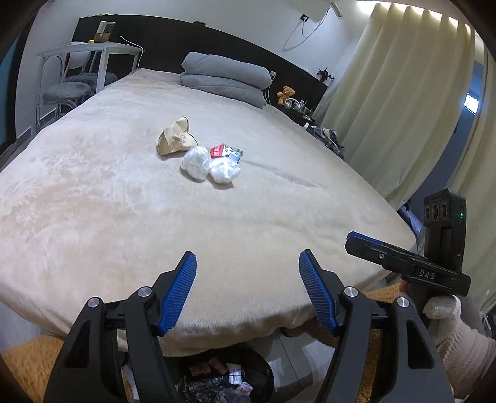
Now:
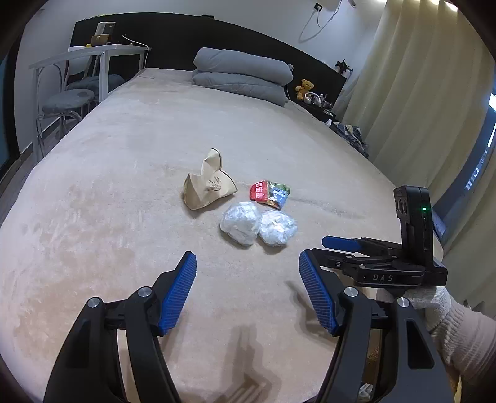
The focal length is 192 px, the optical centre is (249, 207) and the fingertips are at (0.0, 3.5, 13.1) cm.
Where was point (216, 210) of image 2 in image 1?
[180, 157]
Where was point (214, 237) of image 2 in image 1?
[176, 173]
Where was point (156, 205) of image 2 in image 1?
[136, 150]
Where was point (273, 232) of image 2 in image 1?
[220, 170]
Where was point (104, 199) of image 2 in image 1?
[100, 144]
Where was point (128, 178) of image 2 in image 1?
[120, 134]
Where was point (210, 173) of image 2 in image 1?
[178, 130]
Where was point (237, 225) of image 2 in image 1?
[191, 161]
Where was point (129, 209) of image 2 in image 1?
[117, 151]
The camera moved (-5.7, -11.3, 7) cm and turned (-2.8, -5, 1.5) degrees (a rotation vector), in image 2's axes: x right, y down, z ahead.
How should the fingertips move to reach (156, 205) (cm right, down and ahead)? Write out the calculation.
Same point in image 1: (136, 150)
Lens distortion: too large to triangulate
Estimated depth ≈ 24.4 cm
Right of the camera ≈ -12.9 cm
Down from the camera ≈ -0.2 cm
From the fingertips = (right, down, depth) - fingertips = (-12.9, -0.2, 24.4) - (0.0, 3.5, 13.1) = (-12.9, -3.7, 11.3) cm
Between the fingers? no
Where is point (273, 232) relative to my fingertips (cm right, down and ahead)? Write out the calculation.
Same point in image 1: (220, 170)
Lens distortion: small
With the camera's turn undone = (220, 170) rotated by (2.8, 5, -1.5) degrees = (236, 161)
Disparity in y = 161 - 232 = -71 px
Pixels from centre = 161 - 207 = -46 px
Depth = (focal length * move down - pixels from centre * move ahead) / disparity = (192 * (-11.3) - (-46) * 7) / (-71) = (-2169.6 - (-322)) / (-71) = -1847.6 / (-71) = 26.0 cm
Right of the camera = (x - centre x) * depth / focal length = (273 - 249) * 26.0 / 192 = 3.2 cm
Down from the camera = (y - centre y) * depth / focal length = (232 - 207) * 26.0 / 192 = 3.4 cm
From the fingertips = (right, down, depth) - fingertips = (3.2, 3.4, 26.0) - (0.0, 3.5, 13.1) = (3.2, -0.1, 12.9) cm
Between the fingers? no
